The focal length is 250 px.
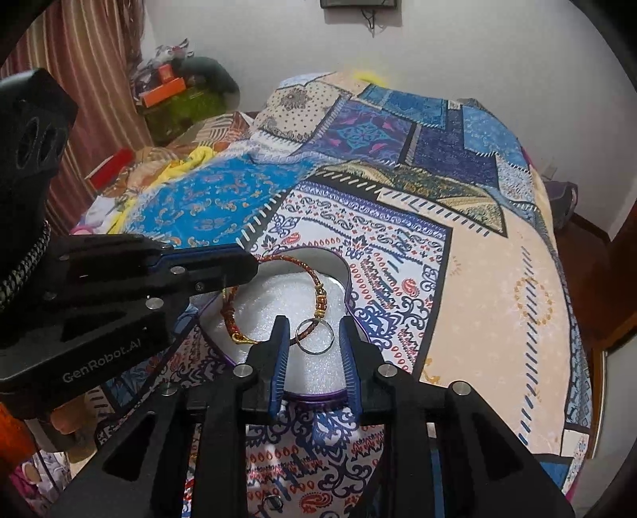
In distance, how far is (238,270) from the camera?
0.127 m

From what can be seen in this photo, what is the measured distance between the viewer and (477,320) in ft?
0.521

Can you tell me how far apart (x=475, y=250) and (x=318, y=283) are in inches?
6.49

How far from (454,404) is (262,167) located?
40.2 cm

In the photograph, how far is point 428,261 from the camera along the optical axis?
7.71 inches

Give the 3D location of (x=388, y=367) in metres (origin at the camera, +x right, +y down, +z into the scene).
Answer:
(0.027, 0.037, 0.078)

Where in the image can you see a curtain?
(99,80)

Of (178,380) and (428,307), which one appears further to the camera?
(428,307)

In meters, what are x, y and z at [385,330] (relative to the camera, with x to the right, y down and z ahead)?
(0.053, 0.046, 0.162)

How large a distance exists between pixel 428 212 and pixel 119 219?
572 millimetres

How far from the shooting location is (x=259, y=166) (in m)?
0.389

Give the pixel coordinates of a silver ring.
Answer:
(317, 336)

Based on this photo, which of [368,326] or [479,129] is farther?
[479,129]

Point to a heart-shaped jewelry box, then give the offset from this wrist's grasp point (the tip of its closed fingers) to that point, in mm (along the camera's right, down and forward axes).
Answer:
(345, 285), offset (21, -22, 27)

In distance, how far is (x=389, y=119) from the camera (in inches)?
18.89

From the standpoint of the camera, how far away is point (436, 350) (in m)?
0.149

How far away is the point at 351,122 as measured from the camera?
48.8 centimetres

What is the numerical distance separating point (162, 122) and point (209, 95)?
0.368 metres

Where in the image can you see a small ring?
(274,501)

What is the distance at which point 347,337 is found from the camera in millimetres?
103

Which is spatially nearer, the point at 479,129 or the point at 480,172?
the point at 480,172
